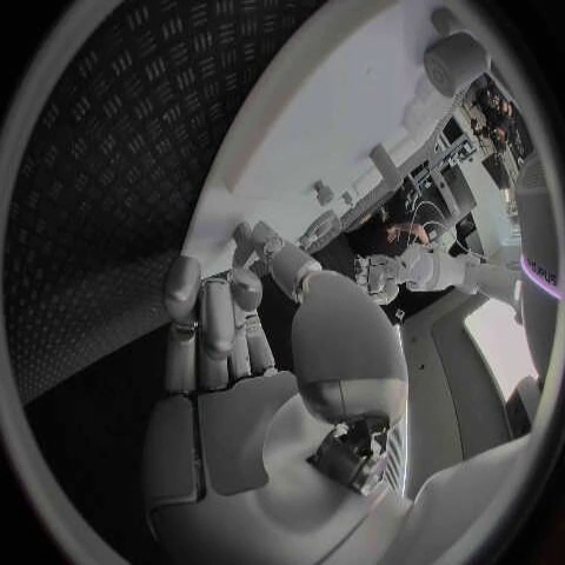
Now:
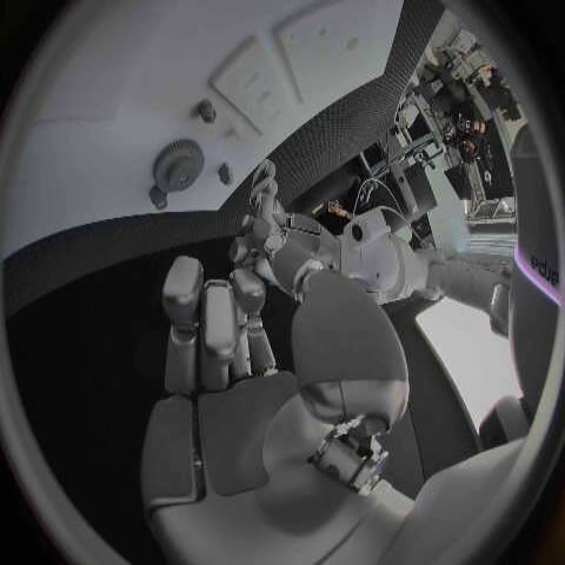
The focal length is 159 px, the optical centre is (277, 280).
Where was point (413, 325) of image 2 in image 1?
[461, 327]
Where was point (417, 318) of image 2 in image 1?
[465, 320]
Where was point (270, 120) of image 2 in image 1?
[363, 190]
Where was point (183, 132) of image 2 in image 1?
[327, 208]
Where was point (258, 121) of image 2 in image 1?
[358, 193]
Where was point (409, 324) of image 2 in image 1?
[457, 326]
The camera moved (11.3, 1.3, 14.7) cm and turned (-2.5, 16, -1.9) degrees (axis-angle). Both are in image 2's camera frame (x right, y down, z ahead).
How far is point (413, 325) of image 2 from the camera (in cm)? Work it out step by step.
Match in image 1: (461, 327)
Lens distortion: too large to triangulate
Depth ≈ 171.8 cm
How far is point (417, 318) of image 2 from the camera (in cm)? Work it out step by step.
Match in image 1: (465, 320)
Lens distortion: too large to triangulate
Depth ≈ 169.6 cm
